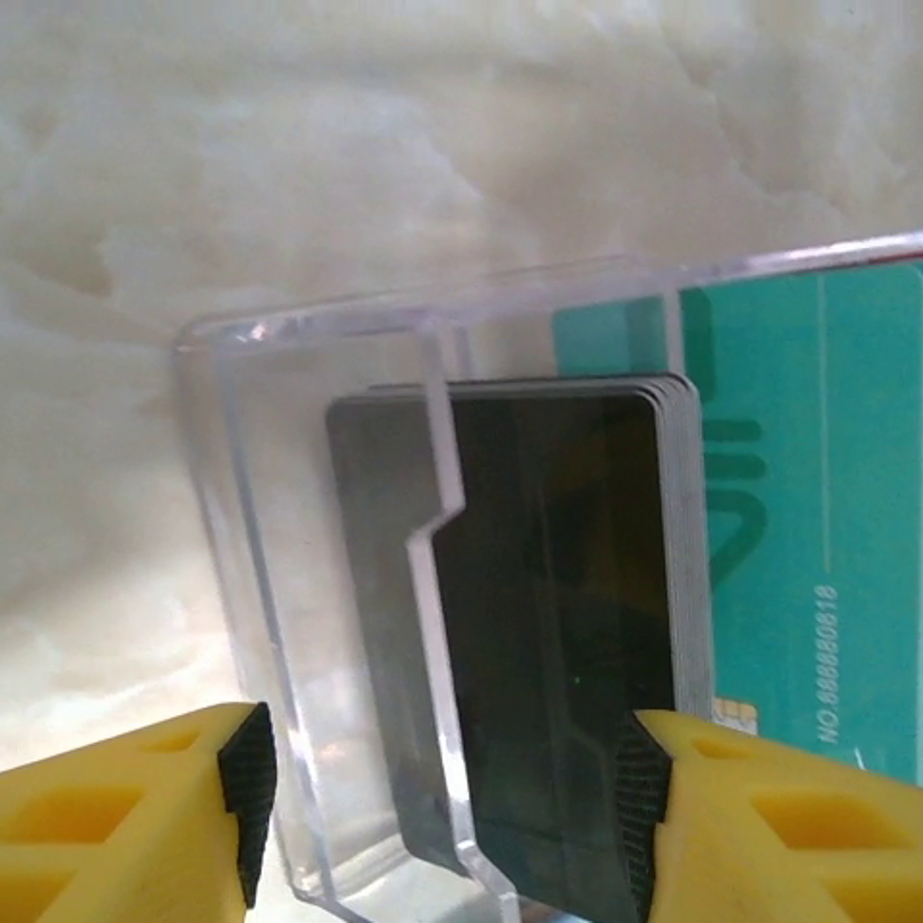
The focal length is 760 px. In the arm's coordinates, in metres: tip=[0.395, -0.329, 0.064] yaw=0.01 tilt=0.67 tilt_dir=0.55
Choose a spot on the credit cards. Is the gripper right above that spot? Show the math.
Credit cards: at (820, 520)
Spot straight below the gripper: (298, 635)
Error right in the picture ~ 0.057 m
Error up in the picture ~ 0.024 m
Picture right, in the arm's axes = (cos(yaw), sin(yaw)) = (cos(0.01), sin(0.01)) = (1.000, 0.010)
Picture up, in the arm's axes = (-sin(yaw), cos(yaw)) = (-0.010, 1.000)
Move = error right * picture right + error up * picture up = 0.057 * (1.000, 0.010) + 0.024 * (-0.010, 1.000) = (0.057, 0.025) m
Target = tip + move = (0.395, -0.329) + (0.057, 0.025) = (0.452, -0.304) m
Distance to move = sqrt(0.057**2 + 0.025**2) = 0.062 m
Lined up (within 0.02 m)? 0.062 >= 0.02, so no
